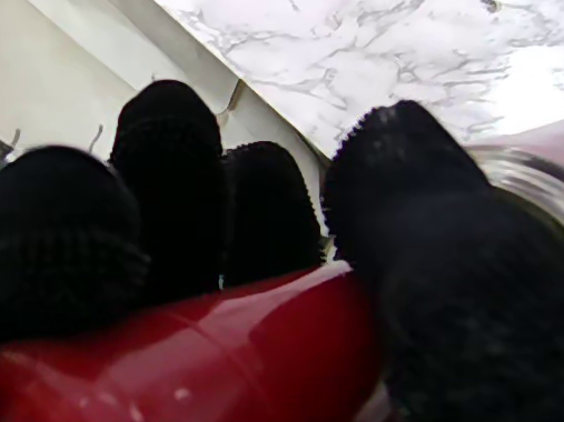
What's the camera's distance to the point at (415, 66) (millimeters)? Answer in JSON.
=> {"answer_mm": 496}
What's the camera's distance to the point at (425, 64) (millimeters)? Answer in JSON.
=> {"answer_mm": 487}
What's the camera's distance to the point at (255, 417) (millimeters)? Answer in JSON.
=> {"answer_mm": 68}
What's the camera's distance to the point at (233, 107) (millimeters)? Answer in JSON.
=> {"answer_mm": 850}
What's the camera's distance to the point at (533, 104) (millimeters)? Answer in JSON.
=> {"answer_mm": 490}
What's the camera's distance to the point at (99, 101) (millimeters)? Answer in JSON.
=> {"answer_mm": 712}
